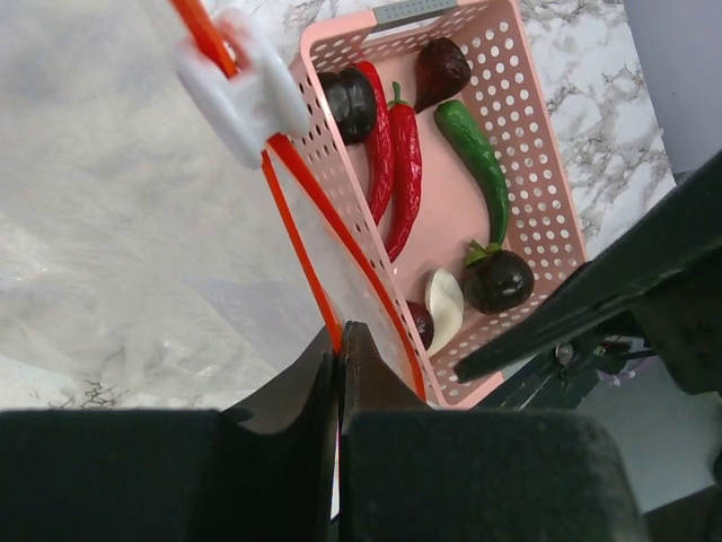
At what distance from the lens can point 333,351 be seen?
0.372 feet

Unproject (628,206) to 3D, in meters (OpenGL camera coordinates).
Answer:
(0.355, 0.095, -0.589)

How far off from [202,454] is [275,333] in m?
0.329

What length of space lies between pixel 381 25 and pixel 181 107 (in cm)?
15.3

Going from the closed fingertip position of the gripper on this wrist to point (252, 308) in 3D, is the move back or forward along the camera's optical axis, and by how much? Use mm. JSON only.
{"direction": "forward", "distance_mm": 194}

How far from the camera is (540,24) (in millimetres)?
498

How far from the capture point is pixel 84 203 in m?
0.287

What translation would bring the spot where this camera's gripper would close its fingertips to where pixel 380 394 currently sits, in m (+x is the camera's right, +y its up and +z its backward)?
(0.010, -0.004, 0.065)

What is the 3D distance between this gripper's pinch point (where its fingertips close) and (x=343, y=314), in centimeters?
23.3

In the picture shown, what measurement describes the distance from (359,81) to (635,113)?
466 mm

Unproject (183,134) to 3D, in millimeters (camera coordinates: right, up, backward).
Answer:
(-131, 102, -316)

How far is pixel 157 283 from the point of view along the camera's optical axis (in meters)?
0.310

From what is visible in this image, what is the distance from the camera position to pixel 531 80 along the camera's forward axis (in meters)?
0.376

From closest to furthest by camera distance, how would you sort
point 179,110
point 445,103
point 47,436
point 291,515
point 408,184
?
point 47,436, point 291,515, point 179,110, point 408,184, point 445,103

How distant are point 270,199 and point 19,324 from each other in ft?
0.602

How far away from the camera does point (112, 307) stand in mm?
296

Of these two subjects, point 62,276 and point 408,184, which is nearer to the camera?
point 62,276

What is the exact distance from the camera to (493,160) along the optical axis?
0.427 m

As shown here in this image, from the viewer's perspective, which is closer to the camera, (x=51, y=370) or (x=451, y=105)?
(x=51, y=370)

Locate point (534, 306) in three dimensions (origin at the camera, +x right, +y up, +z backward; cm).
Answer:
(17.0, -3.0, -44.3)

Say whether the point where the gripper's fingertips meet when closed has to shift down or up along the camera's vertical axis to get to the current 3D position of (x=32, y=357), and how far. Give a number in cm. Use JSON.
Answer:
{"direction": "down", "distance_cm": 3.2}

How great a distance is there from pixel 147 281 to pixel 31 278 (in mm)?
66

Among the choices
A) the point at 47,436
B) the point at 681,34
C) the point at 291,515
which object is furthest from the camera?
the point at 681,34

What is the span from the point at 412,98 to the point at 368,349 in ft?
1.130

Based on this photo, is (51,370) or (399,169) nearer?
(51,370)

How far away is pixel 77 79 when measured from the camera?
0.284 m

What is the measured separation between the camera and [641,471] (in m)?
0.610
